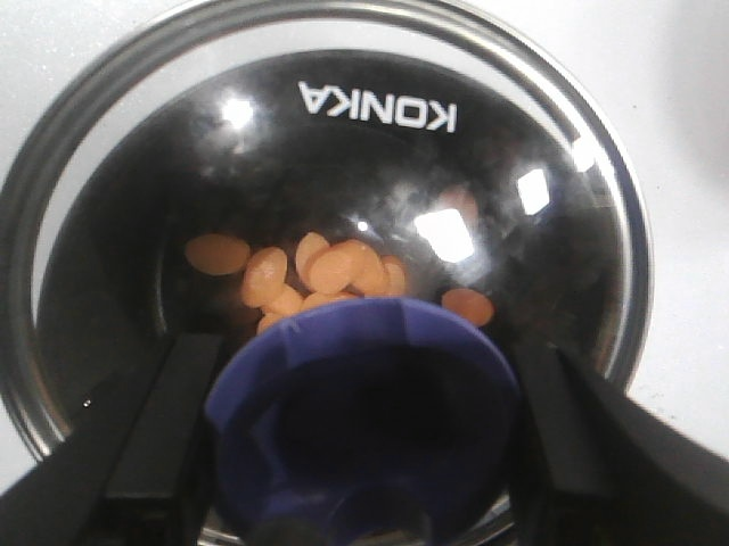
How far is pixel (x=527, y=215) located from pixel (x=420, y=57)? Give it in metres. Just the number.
0.06
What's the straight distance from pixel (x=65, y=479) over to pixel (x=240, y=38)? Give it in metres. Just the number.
0.11
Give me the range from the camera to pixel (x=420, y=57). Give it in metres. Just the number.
0.16
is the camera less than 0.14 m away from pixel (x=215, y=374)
Yes.
